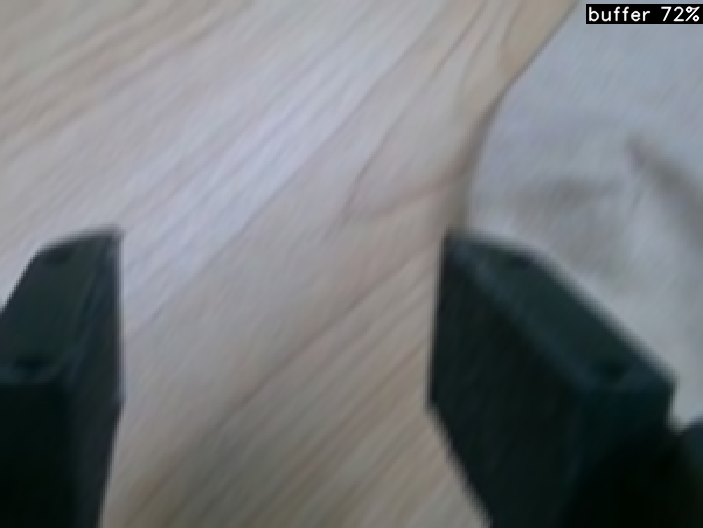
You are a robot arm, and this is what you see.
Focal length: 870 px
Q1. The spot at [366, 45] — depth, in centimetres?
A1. About 16.9cm

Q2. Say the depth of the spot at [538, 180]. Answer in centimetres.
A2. About 14.6cm

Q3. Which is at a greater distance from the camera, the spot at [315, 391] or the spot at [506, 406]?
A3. The spot at [315, 391]

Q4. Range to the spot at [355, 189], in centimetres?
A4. About 15.3cm

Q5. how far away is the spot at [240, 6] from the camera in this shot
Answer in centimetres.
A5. About 16.8cm

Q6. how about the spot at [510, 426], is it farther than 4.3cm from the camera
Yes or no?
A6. Yes

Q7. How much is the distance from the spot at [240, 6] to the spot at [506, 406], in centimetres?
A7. About 11.0cm

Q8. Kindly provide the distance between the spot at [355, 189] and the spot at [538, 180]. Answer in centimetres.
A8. About 3.0cm

